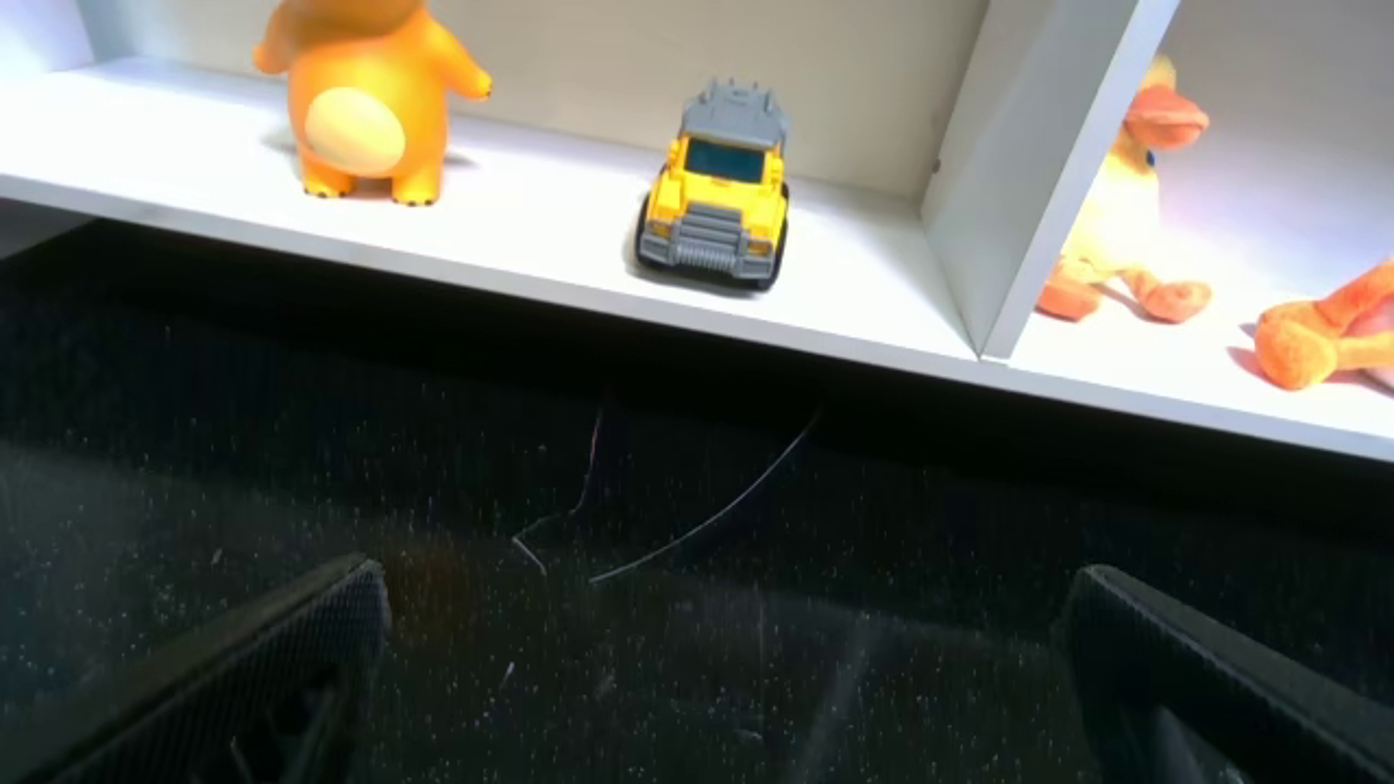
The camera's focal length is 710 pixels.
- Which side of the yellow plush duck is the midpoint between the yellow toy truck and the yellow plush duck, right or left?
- Left.
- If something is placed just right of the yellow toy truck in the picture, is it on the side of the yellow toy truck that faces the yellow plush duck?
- Yes.
